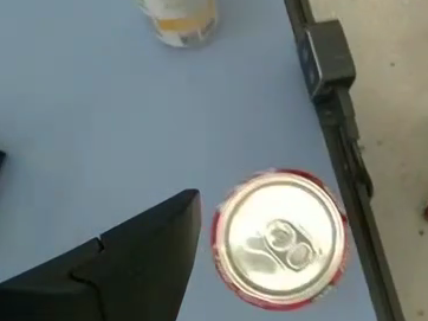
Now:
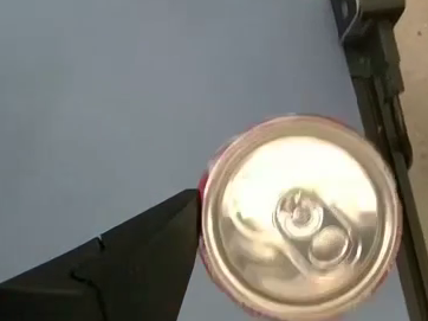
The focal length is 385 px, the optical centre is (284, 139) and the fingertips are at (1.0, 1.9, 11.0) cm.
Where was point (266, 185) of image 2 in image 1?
[258, 217]
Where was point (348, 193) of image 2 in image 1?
[311, 221]
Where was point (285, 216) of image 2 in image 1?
[271, 237]
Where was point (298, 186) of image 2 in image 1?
[279, 217]
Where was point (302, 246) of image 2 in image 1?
[282, 256]
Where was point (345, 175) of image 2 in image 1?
[310, 209]
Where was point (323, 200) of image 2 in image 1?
[295, 226]
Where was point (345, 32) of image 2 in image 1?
[313, 93]
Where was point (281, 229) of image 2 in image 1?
[269, 245]
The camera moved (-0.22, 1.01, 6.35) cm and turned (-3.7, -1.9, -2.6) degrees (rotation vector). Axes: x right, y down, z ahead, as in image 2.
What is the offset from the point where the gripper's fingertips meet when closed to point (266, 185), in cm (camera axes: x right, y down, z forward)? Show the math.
In image 1: (258, 217)
Lens distortion: small
Without the rotation = (258, 217) rotated by (3.7, 1.9, 2.6) degrees = (268, 190)
Parallax in y = 190 - 185 = 5 px, too small to triangulate
Depth ~ 10.9 cm
Right of the camera = (x - centre x) * depth / focal length = (266 - 284) * 10.9 / 385 = -0.5 cm
Down from the camera = (y - centre y) * depth / focal length = (185 - 139) * 10.9 / 385 = 1.3 cm
Offset = (right, down, depth) - fingertips = (-0.5, 1.3, 10.9) - (1.0, 1.9, 11.0) = (-1.5, -0.6, -0.1) cm
Between the fingers? yes
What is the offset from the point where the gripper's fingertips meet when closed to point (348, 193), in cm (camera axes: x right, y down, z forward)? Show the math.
In image 1: (311, 221)
Lens distortion: small
Without the rotation = (311, 221) rotated by (3.7, 1.9, 2.6) degrees = (320, 197)
Parallax in x = 320 - 348 = -28 px
Pixels from centre = 320 - 284 = 36 px
Depth = (focal length * move right - pixels from centre * move ahead) / parallax = (385 * (-0.22) - 36 * 6.35) / (-28) = (-84.7 - 228.6) / (-28) = -313.3 / (-28) = 11.2 cm
Right of the camera = (x - centre x) * depth / focal length = (348 - 284) * 11.2 / 385 = 1.9 cm
Down from the camera = (y - centre y) * depth / focal length = (193 - 139) * 11.2 / 385 = 1.6 cm
Offset = (right, down, depth) - fingertips = (1.9, 1.6, 11.2) - (1.0, 1.9, 11.0) = (0.9, -0.3, 0.2) cm
Between the fingers? yes
